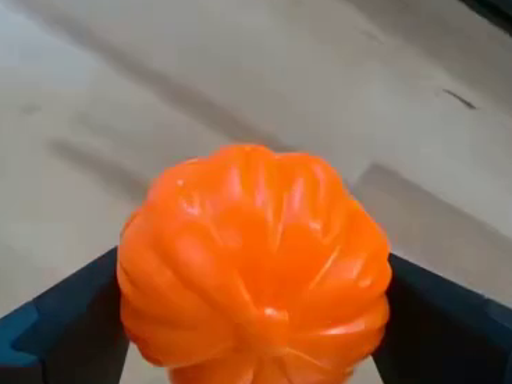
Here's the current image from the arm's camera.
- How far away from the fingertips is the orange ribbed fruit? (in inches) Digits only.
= 1.3
